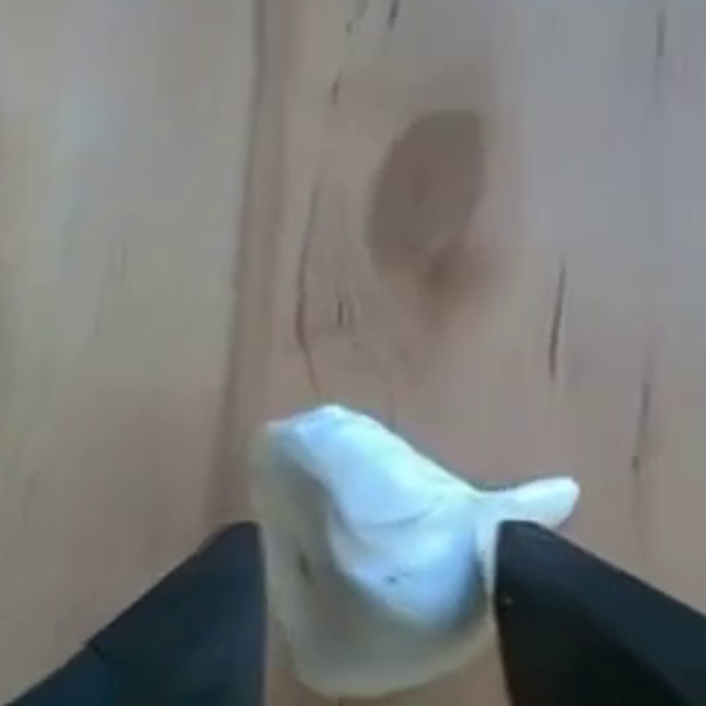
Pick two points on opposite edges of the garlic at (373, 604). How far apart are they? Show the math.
True size ≈ 3.2 cm
Edge pixels: (345, 695), (421, 453)
Apparent size = √((421 − 345)² + (695 − 453)²) = 254 px
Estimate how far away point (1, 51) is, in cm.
17.2
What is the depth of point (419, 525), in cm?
10.8
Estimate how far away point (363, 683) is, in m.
0.118
